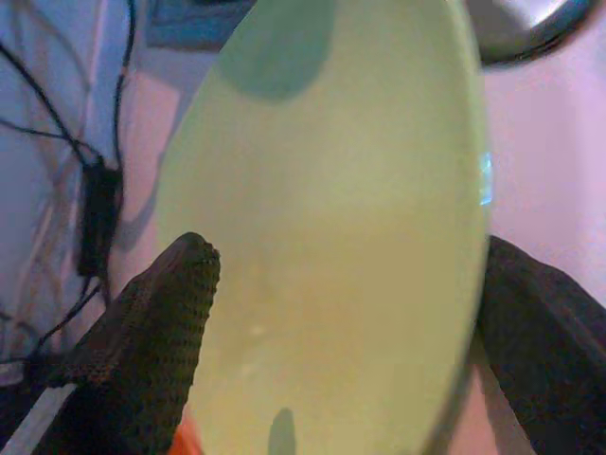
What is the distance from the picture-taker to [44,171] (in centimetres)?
42.6

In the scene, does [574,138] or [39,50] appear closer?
[574,138]

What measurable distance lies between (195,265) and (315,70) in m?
0.10

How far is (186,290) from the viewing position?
0.08m

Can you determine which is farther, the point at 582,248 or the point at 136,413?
the point at 582,248

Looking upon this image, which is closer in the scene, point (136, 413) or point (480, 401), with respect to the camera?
point (136, 413)

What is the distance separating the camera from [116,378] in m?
0.06

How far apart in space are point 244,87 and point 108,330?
15.8cm

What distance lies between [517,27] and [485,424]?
100 mm

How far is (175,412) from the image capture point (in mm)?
76

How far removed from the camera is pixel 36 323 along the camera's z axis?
0.49 metres

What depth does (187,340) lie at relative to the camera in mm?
84

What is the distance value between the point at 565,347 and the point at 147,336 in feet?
0.23

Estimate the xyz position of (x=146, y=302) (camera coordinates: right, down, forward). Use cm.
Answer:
(-2.9, 1.3, 7.0)

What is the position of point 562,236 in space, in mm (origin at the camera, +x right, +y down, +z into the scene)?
(60, 2, 89)

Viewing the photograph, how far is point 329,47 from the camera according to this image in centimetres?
14.3

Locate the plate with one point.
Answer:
(330, 218)

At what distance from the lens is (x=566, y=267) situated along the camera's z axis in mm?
88
